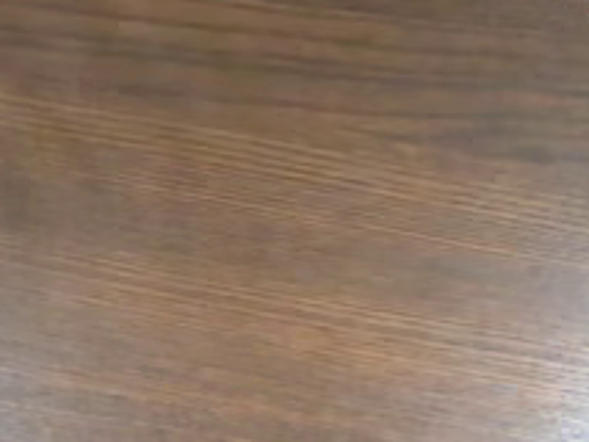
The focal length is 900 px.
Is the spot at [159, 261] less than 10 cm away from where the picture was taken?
No.
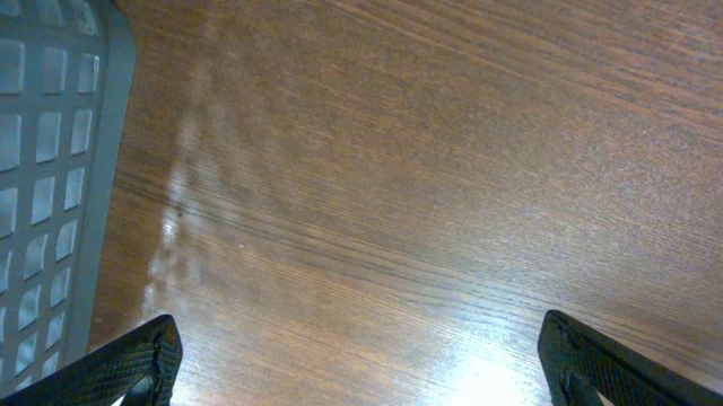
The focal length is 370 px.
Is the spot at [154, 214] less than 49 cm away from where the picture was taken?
Yes.
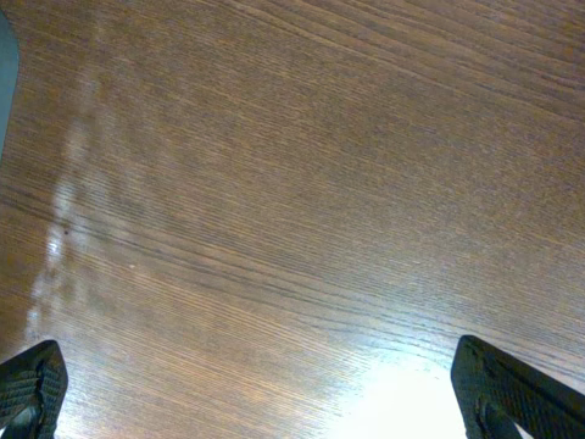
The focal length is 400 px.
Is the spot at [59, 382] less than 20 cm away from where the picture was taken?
Yes.
